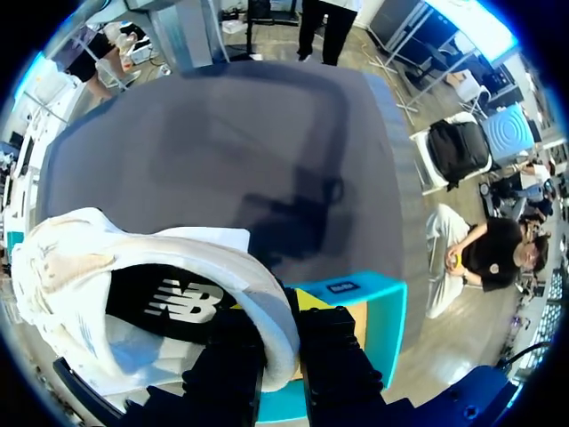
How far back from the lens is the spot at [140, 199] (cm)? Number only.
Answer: 36.0
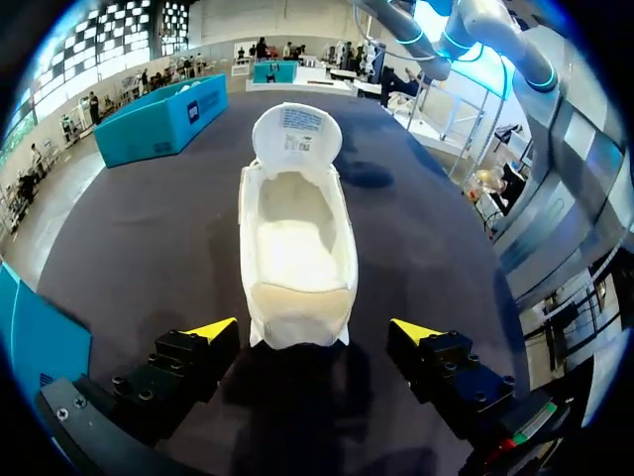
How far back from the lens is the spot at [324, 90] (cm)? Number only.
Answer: 119.7
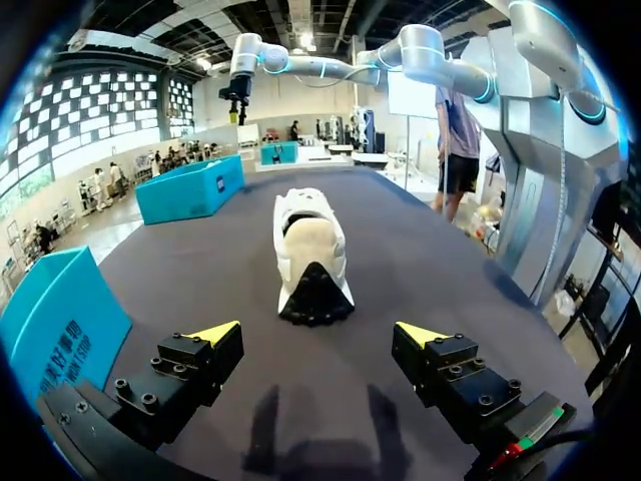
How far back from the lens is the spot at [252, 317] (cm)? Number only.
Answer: 25.0
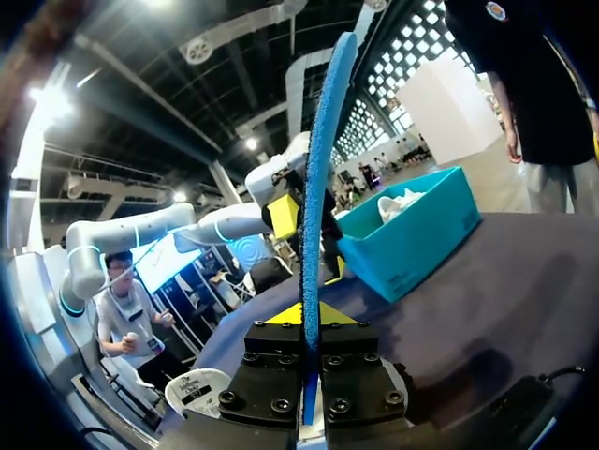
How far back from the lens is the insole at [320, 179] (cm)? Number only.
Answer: 6.9
